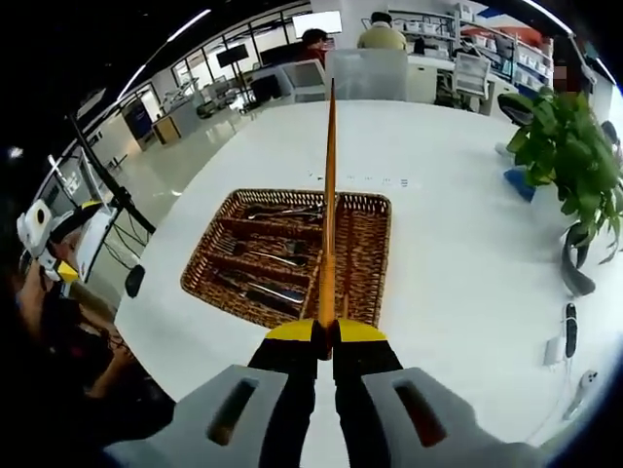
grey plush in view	0
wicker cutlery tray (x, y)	[370, 261]
